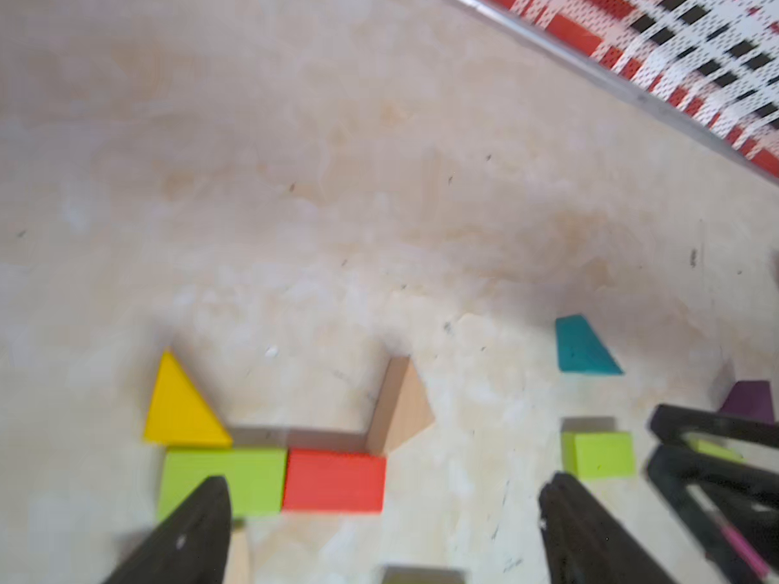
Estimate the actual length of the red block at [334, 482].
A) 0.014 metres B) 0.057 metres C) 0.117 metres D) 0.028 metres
B
